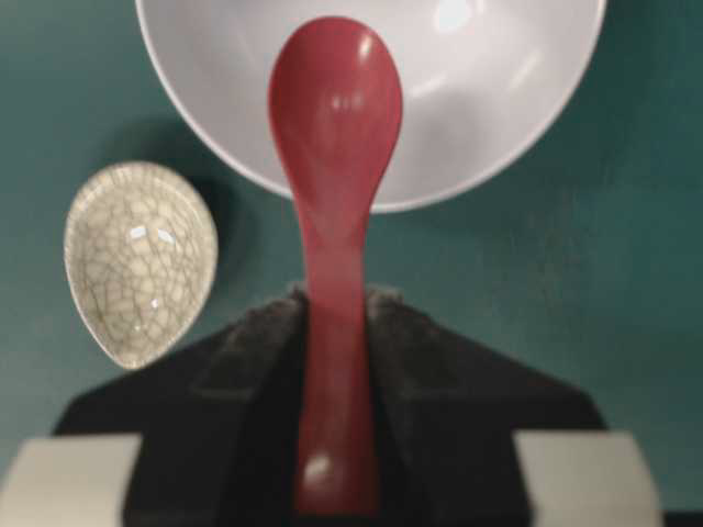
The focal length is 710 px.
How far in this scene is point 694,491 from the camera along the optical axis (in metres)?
0.34

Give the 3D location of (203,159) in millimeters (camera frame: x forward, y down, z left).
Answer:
(308, -49, 62)

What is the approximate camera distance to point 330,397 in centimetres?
14.2

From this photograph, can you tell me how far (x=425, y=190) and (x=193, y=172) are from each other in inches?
4.49

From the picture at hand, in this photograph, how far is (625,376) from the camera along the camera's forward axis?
32.8 centimetres

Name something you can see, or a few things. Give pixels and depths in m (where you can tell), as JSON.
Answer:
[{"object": "scoop", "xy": [336, 99]}, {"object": "bowl", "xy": [482, 111], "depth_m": 0.260}]

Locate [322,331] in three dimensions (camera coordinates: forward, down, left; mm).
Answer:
(150, 12, 5)

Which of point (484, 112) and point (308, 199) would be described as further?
point (484, 112)

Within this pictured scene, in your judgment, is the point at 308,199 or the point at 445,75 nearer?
the point at 308,199

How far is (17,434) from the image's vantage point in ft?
1.11

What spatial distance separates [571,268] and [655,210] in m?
0.04

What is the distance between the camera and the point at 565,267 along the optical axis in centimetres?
31.7

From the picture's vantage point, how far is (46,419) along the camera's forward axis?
1.103 ft

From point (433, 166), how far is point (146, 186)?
117 mm

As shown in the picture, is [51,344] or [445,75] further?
[51,344]

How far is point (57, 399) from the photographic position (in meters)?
0.33

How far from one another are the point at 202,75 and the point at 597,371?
0.22 meters

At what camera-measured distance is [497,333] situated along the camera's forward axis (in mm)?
325
